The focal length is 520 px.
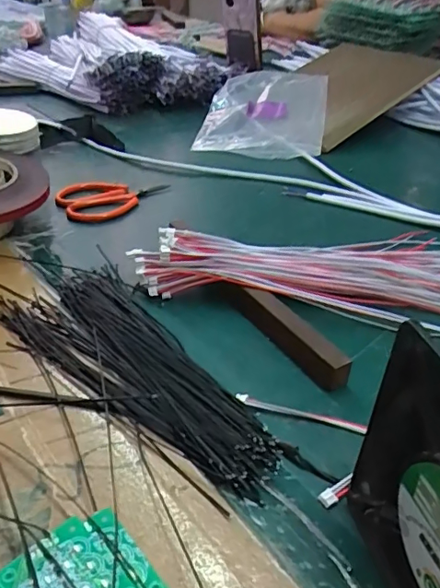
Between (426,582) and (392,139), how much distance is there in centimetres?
66.5

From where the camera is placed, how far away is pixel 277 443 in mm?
283

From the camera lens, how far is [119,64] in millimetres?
753

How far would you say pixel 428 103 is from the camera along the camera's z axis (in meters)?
0.774

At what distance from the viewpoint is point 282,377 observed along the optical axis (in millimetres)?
340

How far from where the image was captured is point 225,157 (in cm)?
67.7

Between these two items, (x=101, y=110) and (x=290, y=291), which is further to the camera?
(x=101, y=110)

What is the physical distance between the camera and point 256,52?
3.328 feet

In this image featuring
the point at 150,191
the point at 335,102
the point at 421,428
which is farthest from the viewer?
the point at 335,102

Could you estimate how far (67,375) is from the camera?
12.86 inches

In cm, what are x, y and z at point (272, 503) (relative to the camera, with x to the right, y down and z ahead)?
(2.6, 10.6, 26.3)

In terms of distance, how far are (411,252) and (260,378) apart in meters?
0.213

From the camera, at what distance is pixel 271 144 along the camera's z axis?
0.672m

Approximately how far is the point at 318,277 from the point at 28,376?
22.2 centimetres

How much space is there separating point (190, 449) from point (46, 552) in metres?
0.085

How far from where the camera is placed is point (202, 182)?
60.8 cm

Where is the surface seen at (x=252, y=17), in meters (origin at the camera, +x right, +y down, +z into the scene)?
(0.060, -0.509, 0.955)

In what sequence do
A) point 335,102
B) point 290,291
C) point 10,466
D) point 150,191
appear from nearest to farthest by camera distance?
1. point 10,466
2. point 290,291
3. point 150,191
4. point 335,102

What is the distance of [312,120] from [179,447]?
0.584 meters

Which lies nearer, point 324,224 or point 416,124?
point 324,224

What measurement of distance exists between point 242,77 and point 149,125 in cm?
17.8

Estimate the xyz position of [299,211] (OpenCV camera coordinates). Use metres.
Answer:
(0.083, -0.086, 0.539)
